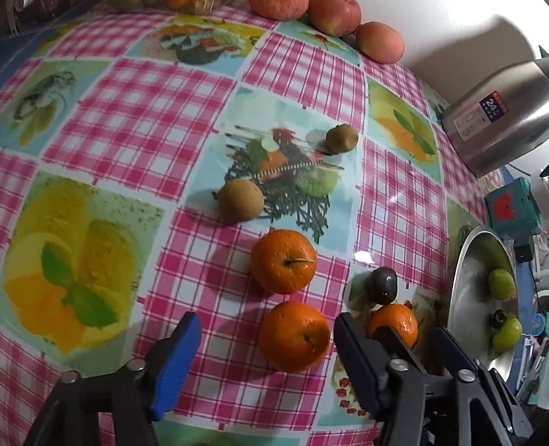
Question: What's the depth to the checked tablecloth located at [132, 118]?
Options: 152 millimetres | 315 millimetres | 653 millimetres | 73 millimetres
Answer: 152 millimetres

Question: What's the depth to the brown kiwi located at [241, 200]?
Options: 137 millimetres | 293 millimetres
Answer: 137 millimetres

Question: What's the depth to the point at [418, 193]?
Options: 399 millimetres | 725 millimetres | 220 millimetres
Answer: 220 millimetres

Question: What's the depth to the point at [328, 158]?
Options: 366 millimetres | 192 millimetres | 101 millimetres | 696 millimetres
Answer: 192 millimetres

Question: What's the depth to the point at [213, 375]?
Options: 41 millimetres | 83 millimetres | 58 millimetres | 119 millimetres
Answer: 119 millimetres

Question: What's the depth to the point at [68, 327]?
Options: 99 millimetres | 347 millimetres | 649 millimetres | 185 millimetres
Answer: 99 millimetres

